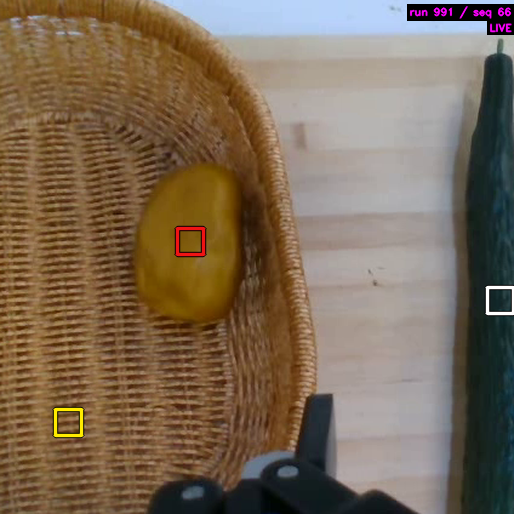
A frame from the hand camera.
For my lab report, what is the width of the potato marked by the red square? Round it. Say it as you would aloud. six centimetres
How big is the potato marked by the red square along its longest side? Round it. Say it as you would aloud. nine centimetres
